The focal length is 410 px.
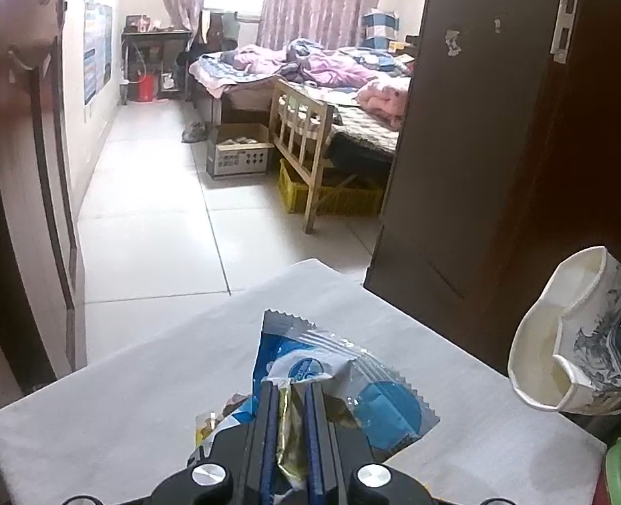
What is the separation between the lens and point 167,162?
91.08 inches

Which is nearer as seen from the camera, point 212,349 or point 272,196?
point 212,349

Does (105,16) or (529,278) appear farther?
(105,16)

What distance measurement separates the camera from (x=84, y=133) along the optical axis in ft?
6.205

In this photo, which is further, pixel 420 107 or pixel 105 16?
pixel 105 16

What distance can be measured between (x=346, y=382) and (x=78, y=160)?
79.56 inches

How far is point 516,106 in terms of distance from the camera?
0.710 m

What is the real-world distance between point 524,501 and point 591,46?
0.587 metres

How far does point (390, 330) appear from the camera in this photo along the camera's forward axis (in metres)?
0.545

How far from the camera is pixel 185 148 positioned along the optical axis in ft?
8.445

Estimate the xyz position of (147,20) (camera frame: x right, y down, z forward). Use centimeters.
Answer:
(-168.5, -255.3, 369.6)

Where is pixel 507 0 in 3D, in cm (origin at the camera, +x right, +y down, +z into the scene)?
(40.3, -52.8, 66.3)

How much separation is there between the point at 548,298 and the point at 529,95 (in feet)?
2.240

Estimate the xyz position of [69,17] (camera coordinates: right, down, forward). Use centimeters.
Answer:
(-97.7, -103.3, 131.7)

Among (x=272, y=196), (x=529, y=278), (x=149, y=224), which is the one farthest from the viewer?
(x=272, y=196)

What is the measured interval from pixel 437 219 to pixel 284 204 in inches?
40.87

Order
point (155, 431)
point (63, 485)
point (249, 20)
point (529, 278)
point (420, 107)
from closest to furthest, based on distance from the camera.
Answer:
point (63, 485), point (155, 431), point (529, 278), point (420, 107), point (249, 20)

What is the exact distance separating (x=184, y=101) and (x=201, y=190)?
2.349m

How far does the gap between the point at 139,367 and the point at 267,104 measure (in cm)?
203.2

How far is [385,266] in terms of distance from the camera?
4.251 feet

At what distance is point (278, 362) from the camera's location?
0.134m

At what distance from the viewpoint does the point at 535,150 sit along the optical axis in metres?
0.617

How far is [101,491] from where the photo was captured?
0.933 ft
